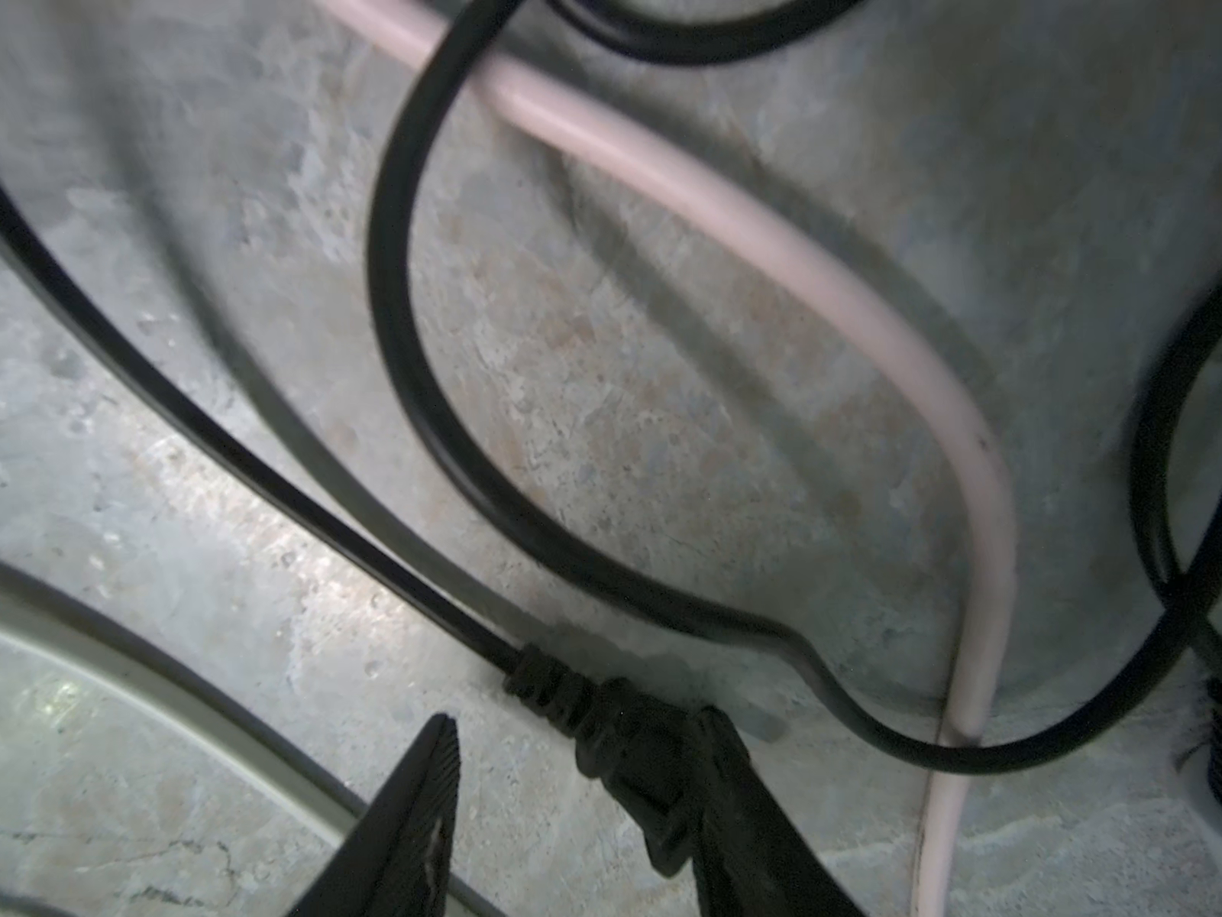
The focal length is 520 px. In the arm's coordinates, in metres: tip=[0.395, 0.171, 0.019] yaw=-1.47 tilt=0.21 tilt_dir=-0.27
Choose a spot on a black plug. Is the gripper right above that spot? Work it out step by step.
Black plug: at (635, 743)
Where the gripper would land: (557, 722)
Gap right in the image ≈ 0.015 m
Gap up in the image ≈ -0.003 m
Image right, in the arm's axes = (cos(yaw), sin(yaw)) = (cos(-1.47), sin(-1.47)) = (0.101, -0.995)
Image up, in the arm's axes = (-sin(yaw), cos(yaw)) = (0.995, 0.101)
Move = gap right · image right + gap up · image up = 0.015 · (0.101, -0.995) + (-0.003) · (0.995, 0.101) = (-0.001, -0.015) m
Target = tip + move = (0.395, 0.171) + (-0.001, -0.015) = (0.394, 0.156) m
Length of the move = √((-0.001)² + (-0.015)²) = 0.015 m
Lined up (within 0.02 m)? 0.015 < 0.02, so yes
